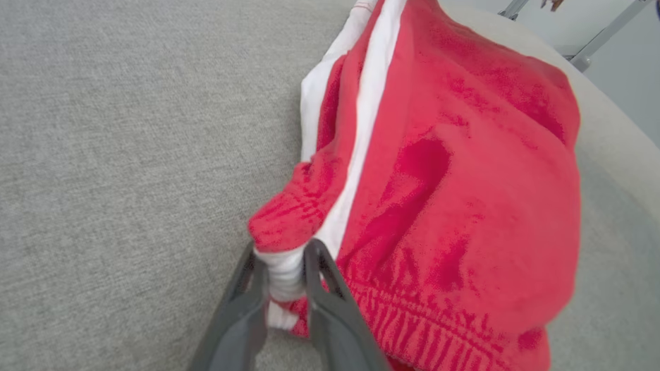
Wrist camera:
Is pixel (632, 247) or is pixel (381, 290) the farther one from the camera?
pixel (632, 247)
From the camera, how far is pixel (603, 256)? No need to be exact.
0.26 metres
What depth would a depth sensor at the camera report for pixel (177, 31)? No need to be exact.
0.20 metres
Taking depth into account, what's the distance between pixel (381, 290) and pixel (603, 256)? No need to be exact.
0.23 metres
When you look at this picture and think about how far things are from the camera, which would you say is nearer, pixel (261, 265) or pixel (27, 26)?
pixel (261, 265)
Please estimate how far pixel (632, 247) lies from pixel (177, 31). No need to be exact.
0.38 metres
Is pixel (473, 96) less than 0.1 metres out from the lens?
no
